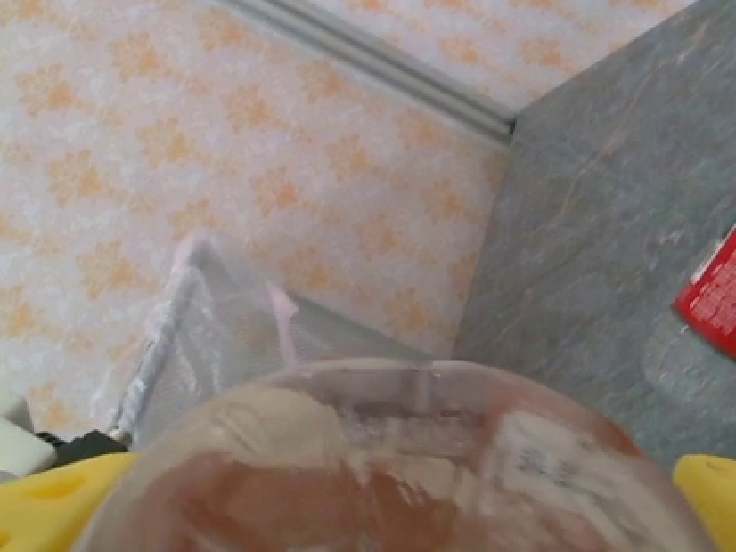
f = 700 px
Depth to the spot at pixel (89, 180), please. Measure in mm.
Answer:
around 697 millimeters
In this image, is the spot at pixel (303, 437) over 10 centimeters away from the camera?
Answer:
no
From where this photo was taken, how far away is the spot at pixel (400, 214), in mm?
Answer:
around 805 millimeters
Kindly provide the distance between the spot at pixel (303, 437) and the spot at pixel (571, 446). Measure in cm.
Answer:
around 2.7 centimeters
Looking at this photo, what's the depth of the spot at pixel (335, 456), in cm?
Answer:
around 7.1 centimeters
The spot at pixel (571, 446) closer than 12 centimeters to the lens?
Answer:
yes
